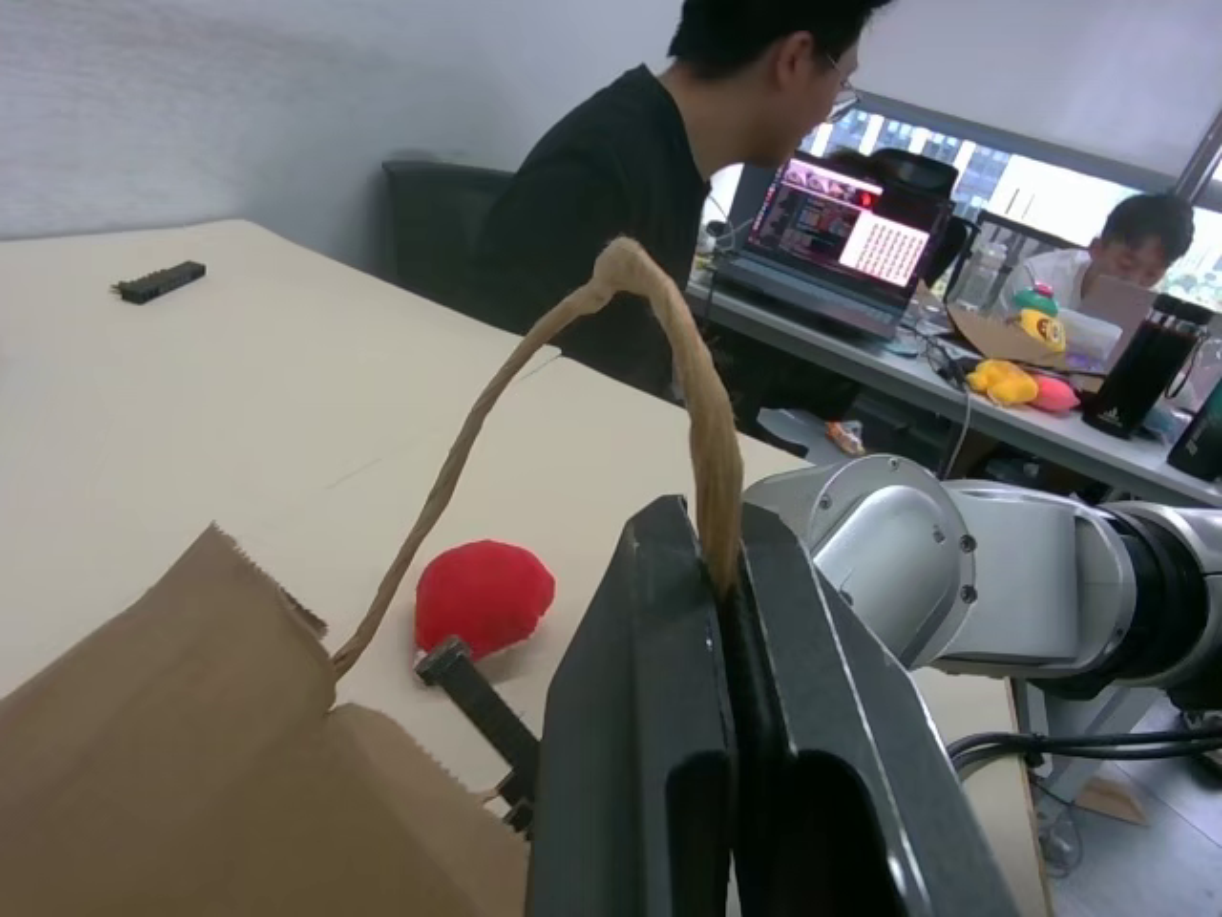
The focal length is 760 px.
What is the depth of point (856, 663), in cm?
6.4
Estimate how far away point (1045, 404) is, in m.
1.19
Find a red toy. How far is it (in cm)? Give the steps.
Pixel: (485, 593)
Edge pixels: (416, 591), (547, 607)
Span in pixels = sqrt((547 - 416)**2 + (607 - 591)**2) = 132 px
True span ~ 6.3 cm
Distance from the camera = focal length * true span / span in pixels = 760 * 6.3 / 132 = 36.3 cm
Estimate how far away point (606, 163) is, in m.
0.85
